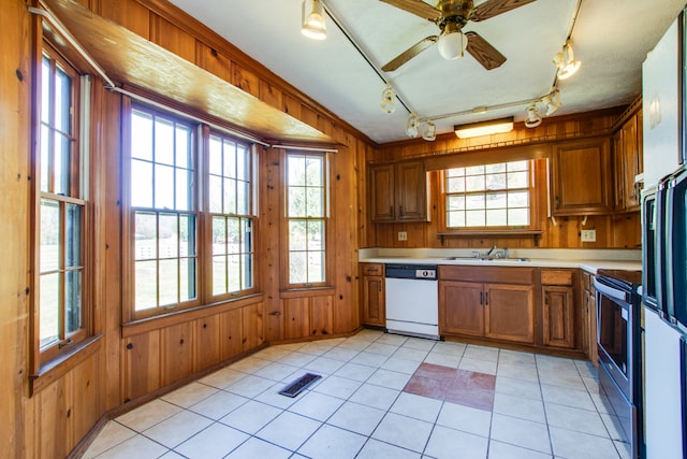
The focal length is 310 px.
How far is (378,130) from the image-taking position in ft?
13.1

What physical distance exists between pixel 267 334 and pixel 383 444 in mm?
1982

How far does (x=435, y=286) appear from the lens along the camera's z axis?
3637 millimetres

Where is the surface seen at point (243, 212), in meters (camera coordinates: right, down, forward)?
(-1.05, -0.18, 3.27)

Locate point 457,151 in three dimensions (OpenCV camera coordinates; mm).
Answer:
(1435, -984, 3920)

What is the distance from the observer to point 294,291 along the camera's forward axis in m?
3.58

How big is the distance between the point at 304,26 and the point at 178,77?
1.15 m

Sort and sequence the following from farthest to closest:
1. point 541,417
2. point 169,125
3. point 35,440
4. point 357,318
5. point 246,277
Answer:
point 357,318
point 246,277
point 169,125
point 541,417
point 35,440

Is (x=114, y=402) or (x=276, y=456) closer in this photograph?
(x=276, y=456)

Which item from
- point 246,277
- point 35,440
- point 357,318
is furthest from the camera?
point 357,318

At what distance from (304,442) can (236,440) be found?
0.41 m

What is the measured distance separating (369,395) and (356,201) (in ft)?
7.64

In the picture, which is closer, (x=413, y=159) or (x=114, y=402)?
(x=114, y=402)

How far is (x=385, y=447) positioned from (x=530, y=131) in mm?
3606

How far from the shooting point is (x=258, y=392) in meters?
2.43

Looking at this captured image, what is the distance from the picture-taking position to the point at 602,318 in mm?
2150

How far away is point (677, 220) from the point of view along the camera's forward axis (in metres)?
1.10

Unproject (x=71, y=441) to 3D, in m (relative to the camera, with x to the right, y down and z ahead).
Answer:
(-1.48, 1.15, 1.70)

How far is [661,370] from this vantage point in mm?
1283

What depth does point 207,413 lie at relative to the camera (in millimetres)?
2145

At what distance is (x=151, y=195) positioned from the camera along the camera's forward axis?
2426 millimetres

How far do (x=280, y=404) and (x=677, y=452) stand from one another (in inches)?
80.9

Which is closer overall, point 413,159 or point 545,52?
point 545,52
